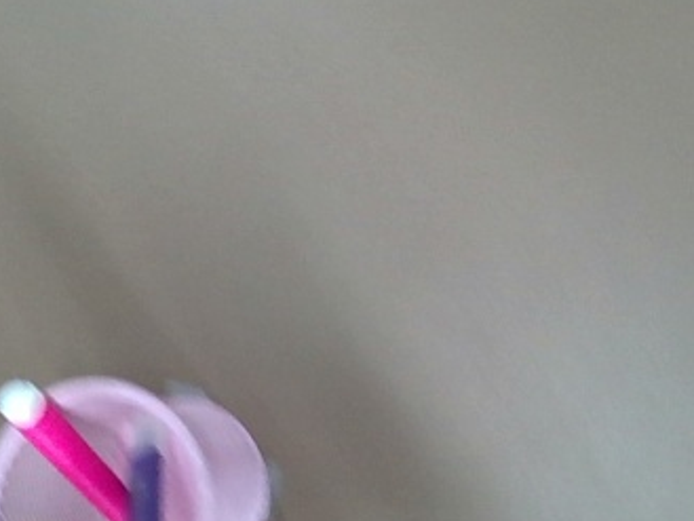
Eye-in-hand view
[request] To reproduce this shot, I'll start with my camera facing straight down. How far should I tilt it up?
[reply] 14°
